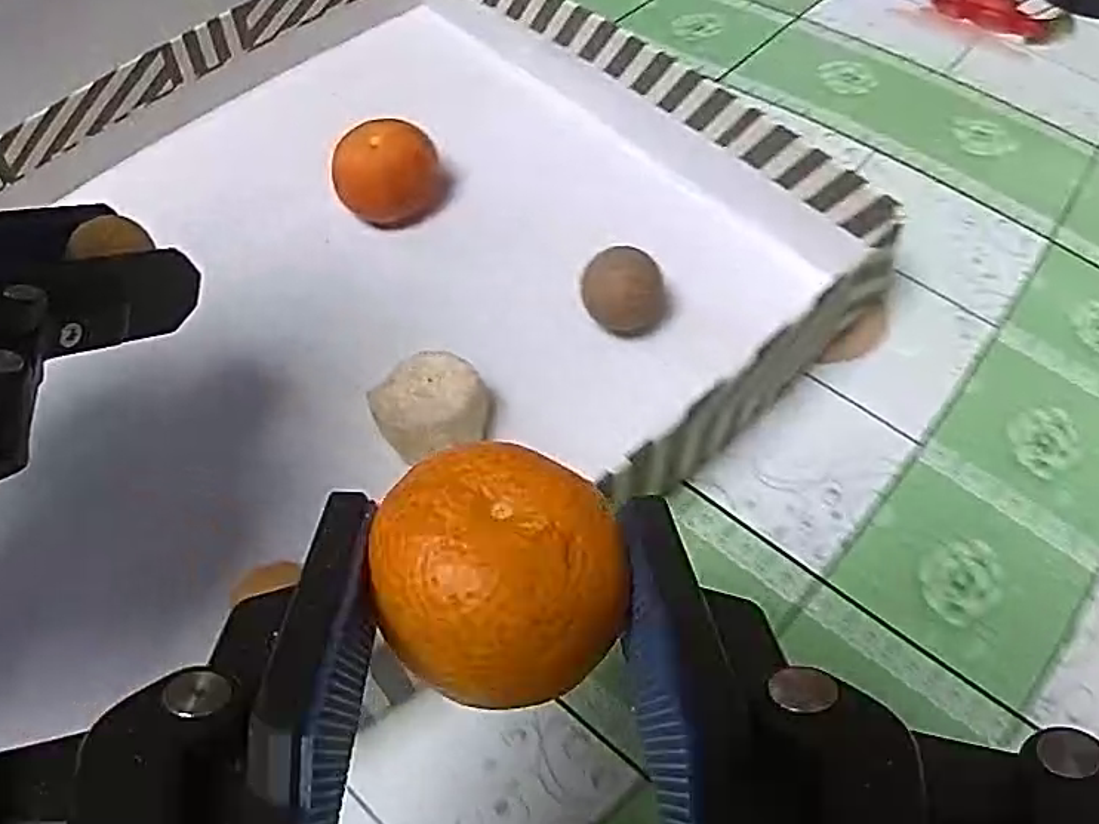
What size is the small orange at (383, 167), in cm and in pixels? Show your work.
Physical span ≈ 3.2 cm
Edge pixels: (361, 123), (410, 221)
Span in pixels = sqrt((410 - 361)^2 + (221 - 123)^2) = 110 px
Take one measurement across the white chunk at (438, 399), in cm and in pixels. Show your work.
Physical span ≈ 2.7 cm
Edge pixels: (375, 422), (484, 384)
Span in pixels = sqrt((484 - 375)^2 + (422 - 384)^2) = 115 px
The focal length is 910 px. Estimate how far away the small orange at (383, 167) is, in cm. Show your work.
Depth = focal length * physical span / span in pixels = 910 * 3.2 / 110 = 26.5 cm
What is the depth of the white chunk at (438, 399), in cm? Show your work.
Depth = focal length * physical span / span in pixels = 910 * 2.7 / 115 = 21.4 cm
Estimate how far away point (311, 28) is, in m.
0.330
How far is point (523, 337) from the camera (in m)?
0.242
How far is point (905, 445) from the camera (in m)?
0.208
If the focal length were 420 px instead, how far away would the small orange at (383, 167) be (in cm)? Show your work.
Depth = focal length * physical span / span in pixels = 420 * 3.2 / 110 = 12.2 cm
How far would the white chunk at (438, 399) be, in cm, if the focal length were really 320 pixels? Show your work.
Depth = focal length * physical span / span in pixels = 320 * 2.7 / 115 = 7.5 cm
